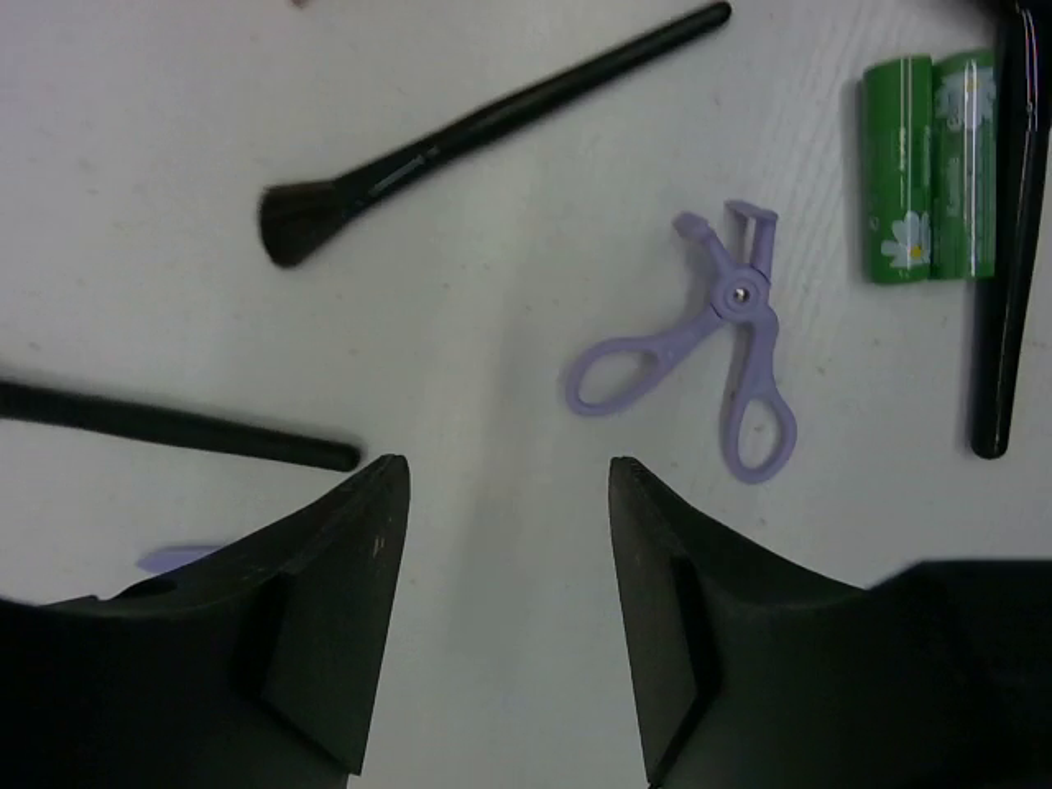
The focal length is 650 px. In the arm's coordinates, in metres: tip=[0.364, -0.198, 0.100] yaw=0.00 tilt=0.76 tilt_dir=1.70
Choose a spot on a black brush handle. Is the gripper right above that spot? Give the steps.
Black brush handle: at (27, 403)
Going straight down, the gripper lands at: (547, 414)
Error right in the image ≈ -0.203 m
Error up in the image ≈ 0.004 m
Image right, in the arm's axes = (cos(yaw), sin(yaw)) = (cos(0.00), sin(0.00)) = (1.000, 0.000)
Image up, in the arm's axes = (-sin(yaw), cos(yaw)) = (0.000, 1.000)
Move = error right * image right + error up * image up = -0.203 * (1.000, 0.000) + 0.004 * (0.000, 1.000) = (-0.203, 0.004) m
Goal = tip + move = (0.364, -0.198) + (-0.203, 0.004) = (0.161, -0.194) m
Distance to move = sqrt((-0.203)^2 + 0.004^2) = 0.203 m
Lined up (within 0.02 m)? 0.203 >= 0.02, so no
